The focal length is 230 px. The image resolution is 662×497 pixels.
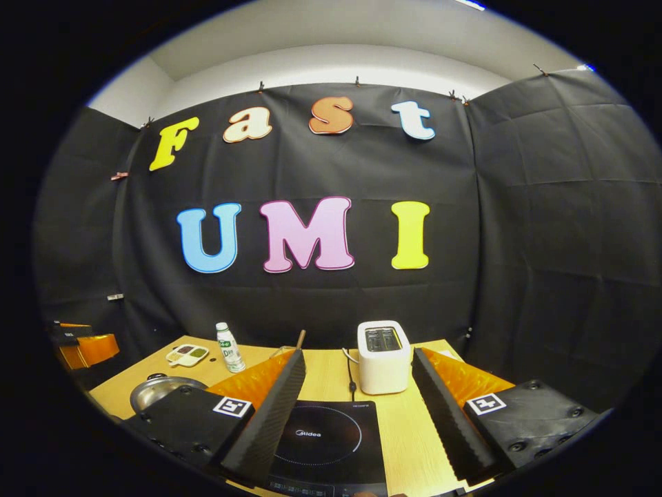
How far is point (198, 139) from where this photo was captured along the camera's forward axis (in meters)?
0.872

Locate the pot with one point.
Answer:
[156,390]

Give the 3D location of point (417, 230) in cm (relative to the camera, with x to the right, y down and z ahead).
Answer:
(36.3, -9.0, 88.7)

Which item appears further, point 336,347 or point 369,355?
point 336,347

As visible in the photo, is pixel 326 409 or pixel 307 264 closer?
pixel 326 409

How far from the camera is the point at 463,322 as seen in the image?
885 millimetres

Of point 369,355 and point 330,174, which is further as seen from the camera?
point 330,174

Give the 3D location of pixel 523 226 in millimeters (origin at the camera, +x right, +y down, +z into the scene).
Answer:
(754, -107, 635)

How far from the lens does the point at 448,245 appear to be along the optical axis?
882 mm

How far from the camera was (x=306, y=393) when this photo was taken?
1.628ft

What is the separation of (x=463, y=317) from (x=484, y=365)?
0.314 m

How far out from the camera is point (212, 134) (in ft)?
2.874

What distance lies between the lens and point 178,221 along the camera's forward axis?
2.869 feet

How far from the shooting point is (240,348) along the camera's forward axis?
76.7 cm

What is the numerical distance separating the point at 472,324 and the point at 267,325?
3.236 feet

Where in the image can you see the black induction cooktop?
(329,442)

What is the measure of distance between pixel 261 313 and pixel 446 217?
0.954m

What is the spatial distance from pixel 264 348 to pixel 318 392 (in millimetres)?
357

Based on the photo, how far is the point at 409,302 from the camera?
2.924ft
